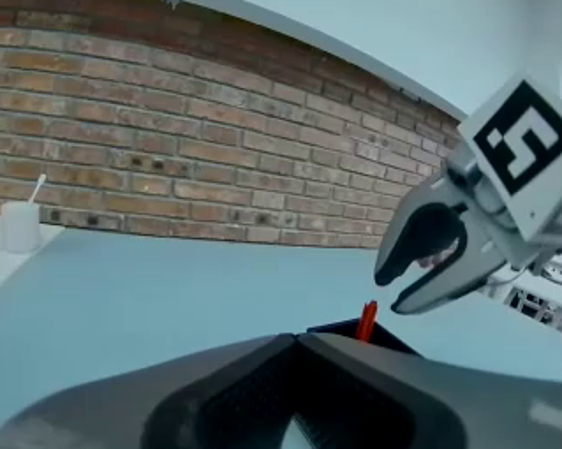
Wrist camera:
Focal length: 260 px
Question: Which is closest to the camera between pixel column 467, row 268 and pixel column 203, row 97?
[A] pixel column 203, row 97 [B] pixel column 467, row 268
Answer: [B]

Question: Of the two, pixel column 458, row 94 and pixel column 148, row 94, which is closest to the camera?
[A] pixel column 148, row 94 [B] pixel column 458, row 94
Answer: [A]

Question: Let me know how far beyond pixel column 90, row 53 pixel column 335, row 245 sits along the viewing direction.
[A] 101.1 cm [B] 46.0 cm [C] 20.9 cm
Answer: [B]

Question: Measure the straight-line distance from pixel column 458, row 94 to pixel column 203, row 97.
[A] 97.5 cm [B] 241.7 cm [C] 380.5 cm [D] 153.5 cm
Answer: [A]

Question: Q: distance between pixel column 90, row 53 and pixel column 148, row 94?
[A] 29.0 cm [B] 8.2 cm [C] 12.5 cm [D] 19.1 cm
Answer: [D]

